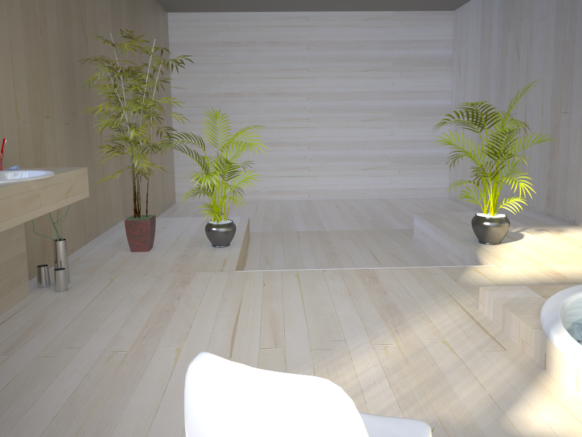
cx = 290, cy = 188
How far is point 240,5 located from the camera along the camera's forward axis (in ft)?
24.6

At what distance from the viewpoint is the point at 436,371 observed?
2071 mm

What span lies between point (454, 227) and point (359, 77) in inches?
157

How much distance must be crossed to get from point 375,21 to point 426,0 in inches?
36.6

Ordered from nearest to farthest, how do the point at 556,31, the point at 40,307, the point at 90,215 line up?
the point at 40,307
the point at 90,215
the point at 556,31

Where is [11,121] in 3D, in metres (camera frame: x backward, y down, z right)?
(-3.15, -0.42, -1.75)

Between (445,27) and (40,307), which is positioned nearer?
(40,307)

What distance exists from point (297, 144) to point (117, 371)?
6390mm

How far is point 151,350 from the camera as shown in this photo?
2.29 meters

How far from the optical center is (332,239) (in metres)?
5.52

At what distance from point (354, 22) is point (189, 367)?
791cm

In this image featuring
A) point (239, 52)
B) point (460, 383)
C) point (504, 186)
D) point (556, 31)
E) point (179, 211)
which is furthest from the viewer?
point (239, 52)

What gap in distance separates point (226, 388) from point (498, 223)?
3756 mm

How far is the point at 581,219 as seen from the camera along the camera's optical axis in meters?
4.80

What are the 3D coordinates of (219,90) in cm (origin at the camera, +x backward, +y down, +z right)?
(-811, -157, -116)

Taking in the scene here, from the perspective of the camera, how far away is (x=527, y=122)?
580cm

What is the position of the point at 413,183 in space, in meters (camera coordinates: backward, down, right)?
(-8.42, -0.08, 2.05)

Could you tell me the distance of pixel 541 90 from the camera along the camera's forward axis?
547cm

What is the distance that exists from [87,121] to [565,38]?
15.3 ft

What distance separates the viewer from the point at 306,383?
691 mm

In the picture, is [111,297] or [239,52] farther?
[239,52]

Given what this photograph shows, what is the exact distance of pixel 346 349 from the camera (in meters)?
2.28

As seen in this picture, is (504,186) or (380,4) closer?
(504,186)
